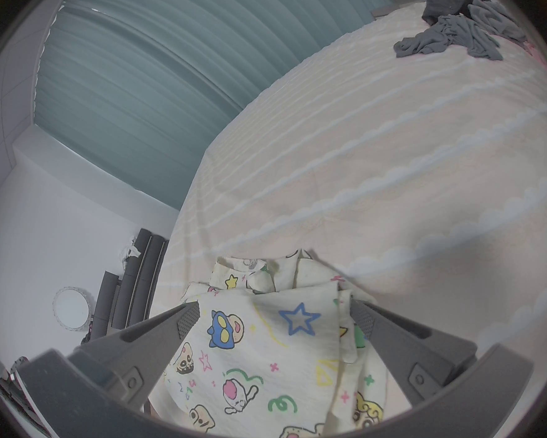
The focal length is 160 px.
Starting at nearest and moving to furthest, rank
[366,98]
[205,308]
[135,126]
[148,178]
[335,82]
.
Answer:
[205,308] < [366,98] < [335,82] < [135,126] < [148,178]

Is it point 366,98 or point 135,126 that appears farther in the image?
point 135,126

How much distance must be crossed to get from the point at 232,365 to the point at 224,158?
2.062 feet

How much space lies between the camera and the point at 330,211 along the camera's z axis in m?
0.170

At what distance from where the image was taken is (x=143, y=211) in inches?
66.31

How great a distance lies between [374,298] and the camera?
102 mm

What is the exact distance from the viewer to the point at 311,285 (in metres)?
0.129

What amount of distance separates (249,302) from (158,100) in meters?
1.670

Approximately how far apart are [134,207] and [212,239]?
2057mm

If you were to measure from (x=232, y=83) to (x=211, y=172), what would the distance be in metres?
0.923

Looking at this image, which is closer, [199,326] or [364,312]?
[364,312]

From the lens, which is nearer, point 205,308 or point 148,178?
point 205,308

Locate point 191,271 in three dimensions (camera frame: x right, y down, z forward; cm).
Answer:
(-18.9, 12.0, 33.3)

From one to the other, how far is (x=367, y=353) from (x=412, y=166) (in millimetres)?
165

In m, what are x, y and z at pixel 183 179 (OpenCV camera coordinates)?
(-1.066, -0.471, 1.724)

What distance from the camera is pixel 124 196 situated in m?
1.522

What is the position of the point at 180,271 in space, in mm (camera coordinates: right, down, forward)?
(-253, 142, 385)

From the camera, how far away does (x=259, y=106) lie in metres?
0.676

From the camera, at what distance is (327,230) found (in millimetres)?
162

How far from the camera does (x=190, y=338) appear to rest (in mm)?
159

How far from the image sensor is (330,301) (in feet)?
0.331

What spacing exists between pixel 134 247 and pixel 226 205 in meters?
1.891

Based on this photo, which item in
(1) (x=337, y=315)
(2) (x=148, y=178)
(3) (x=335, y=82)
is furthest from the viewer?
(2) (x=148, y=178)
